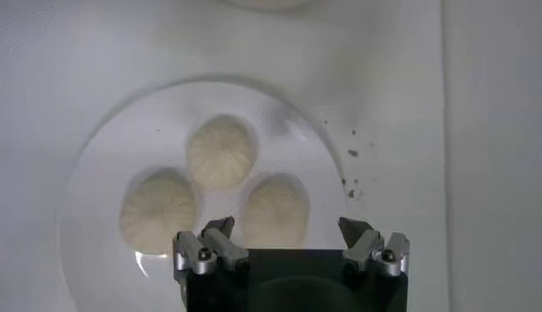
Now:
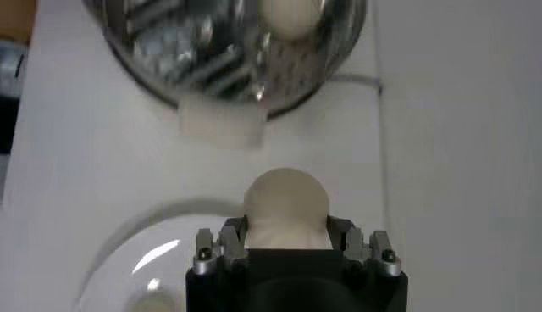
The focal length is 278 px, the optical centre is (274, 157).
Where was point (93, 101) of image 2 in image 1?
out of view
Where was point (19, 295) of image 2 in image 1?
[13, 138]
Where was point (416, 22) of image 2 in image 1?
out of view
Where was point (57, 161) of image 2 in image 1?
out of view
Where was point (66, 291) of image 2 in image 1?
[68, 140]
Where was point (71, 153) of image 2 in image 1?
out of view
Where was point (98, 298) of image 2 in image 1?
[106, 149]
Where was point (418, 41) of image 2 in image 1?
out of view
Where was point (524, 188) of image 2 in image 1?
out of view
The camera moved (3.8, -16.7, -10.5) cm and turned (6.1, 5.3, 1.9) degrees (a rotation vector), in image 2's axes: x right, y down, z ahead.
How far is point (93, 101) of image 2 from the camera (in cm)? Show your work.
In image 1: out of view, so can't triangulate
Depth ~ 44.0 cm
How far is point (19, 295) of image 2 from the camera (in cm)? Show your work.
In image 1: (13, 138)
Lens distortion: small
With the camera's turn undone = (13, 138) rotated by (-6.1, -5.3, -1.9) degrees = (-40, 177)
Parallax in y = 177 - 295 = -118 px
Pixels from centre = 177 - 157 = 20 px
Depth = (focal length * move down - pixels from centre * move ahead) / parallax = (278 * (-16.7) - 20 * (-10.5)) / (-118) = (-4642.6 - (-210)) / (-118) = -4432.6 / (-118) = 37.6 cm
